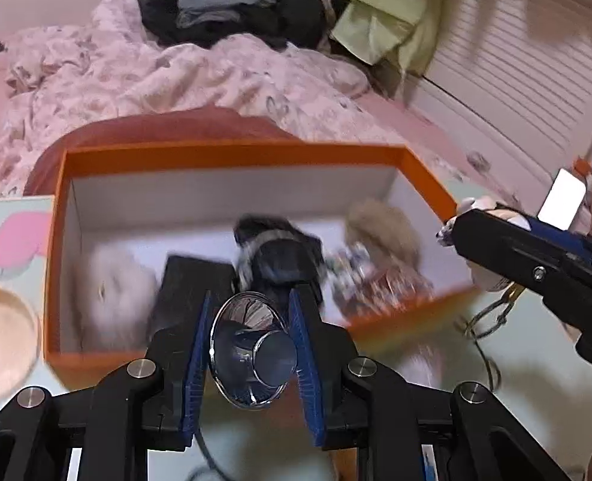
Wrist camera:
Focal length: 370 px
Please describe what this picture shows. A gripper with blue fingers and a shiny, rounded object between them is seen in front of an open, orange-rimmed box of assorted items, with crumpled pink bedding behind it.
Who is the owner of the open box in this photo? The photo does not show who owns the box, so I cannot tell.
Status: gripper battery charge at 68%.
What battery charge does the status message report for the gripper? 68%
How far is the orange box at 156,162 located from the shiny metal cup at 251,358? Around 5.9 in.
How far off is the orange box at 156,162 from whoever took this picture? Roughly 8.3 in.
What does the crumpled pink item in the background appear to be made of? Soft fabric
